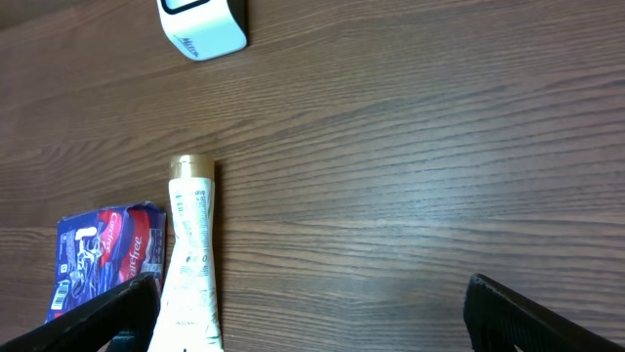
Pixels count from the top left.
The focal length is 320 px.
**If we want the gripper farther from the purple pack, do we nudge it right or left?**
Right.

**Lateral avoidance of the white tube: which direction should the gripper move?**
Right.

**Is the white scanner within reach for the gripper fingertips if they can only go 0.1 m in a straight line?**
Nope.

